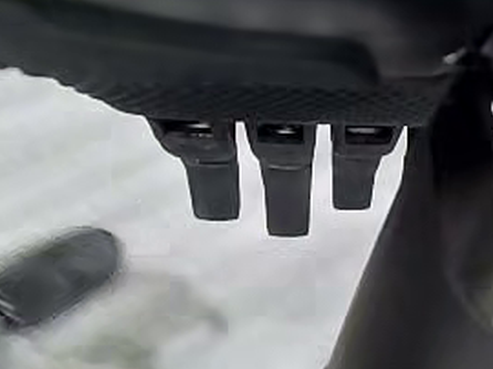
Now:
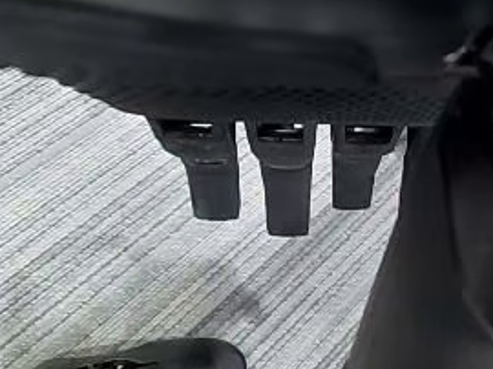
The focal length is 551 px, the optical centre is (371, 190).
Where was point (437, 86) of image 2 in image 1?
on the gripper
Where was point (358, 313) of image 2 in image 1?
out of view
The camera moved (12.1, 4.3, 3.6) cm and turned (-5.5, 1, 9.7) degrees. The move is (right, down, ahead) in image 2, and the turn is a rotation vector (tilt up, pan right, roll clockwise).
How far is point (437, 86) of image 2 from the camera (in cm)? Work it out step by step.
Same point in image 1: it moves with the camera, so can't triangulate
Depth ≈ 7.5 cm
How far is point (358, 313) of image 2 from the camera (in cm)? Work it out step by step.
Same point in image 1: out of view, so can't triangulate
Depth ≈ 67.3 cm
